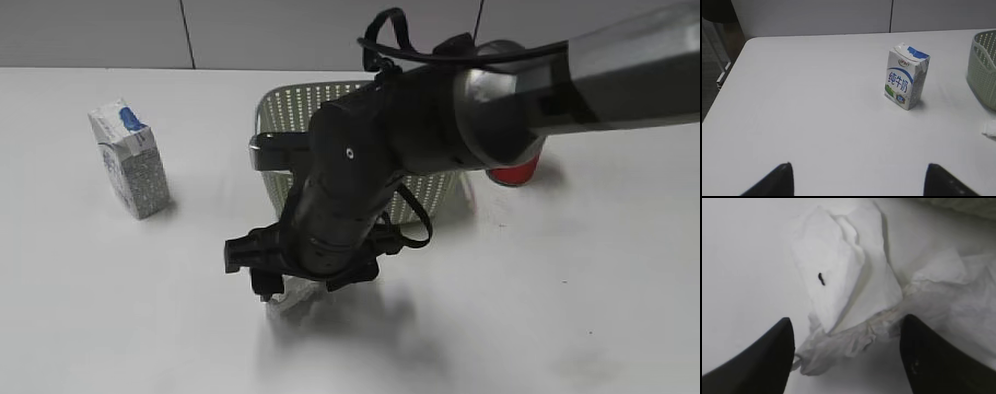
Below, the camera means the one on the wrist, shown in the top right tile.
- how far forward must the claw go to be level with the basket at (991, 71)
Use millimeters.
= 344
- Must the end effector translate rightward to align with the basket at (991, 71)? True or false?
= True.
